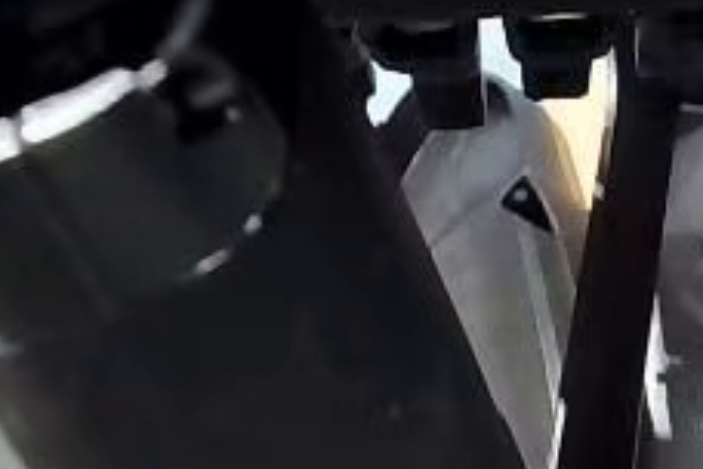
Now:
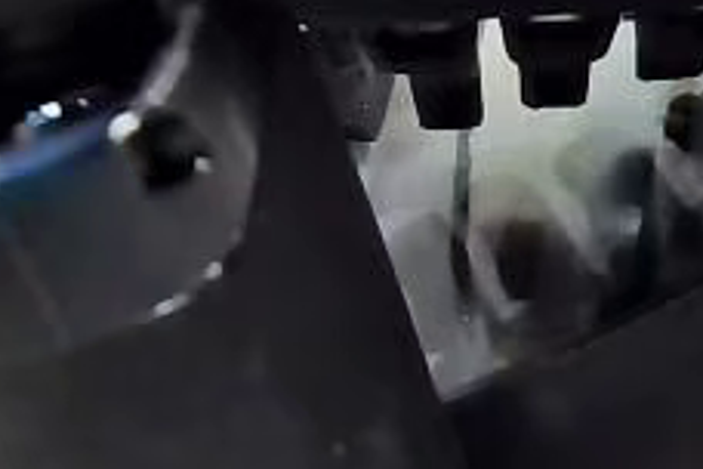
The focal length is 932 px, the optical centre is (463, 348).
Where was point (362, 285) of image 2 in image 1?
on the gripper
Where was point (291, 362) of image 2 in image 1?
on the gripper
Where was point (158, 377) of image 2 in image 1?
on the gripper
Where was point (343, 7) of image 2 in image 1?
on the gripper
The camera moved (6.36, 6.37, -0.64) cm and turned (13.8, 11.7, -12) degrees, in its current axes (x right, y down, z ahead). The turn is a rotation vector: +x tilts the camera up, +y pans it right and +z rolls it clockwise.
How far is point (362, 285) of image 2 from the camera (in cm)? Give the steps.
Match in image 1: it moves with the camera, so can't triangulate
Depth ≈ 6.8 cm
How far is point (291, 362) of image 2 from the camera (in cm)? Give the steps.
Match in image 1: it moves with the camera, so can't triangulate
Depth ≈ 6.2 cm
